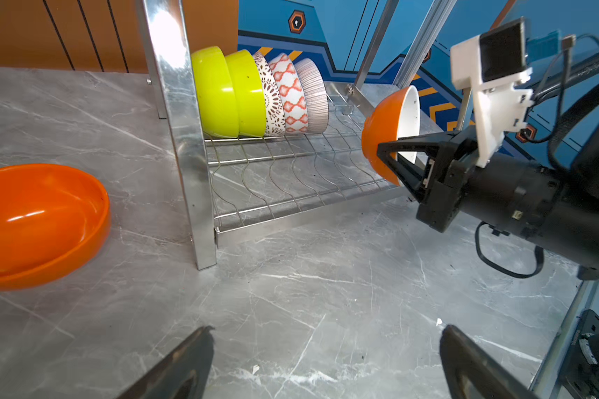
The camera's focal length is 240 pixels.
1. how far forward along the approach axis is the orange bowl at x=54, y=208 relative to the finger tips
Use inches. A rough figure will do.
6 in along the approach axis.
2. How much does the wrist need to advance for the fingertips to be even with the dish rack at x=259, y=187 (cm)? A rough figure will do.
About 28 cm, forward only.
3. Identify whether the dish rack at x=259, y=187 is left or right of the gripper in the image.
Left, as far as I can tell.
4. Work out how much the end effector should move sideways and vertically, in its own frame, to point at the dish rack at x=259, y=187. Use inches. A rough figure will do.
The gripper should go 4 in to the left and 2 in down.
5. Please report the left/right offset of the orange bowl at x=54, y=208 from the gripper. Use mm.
Looks like 268 mm to the left.
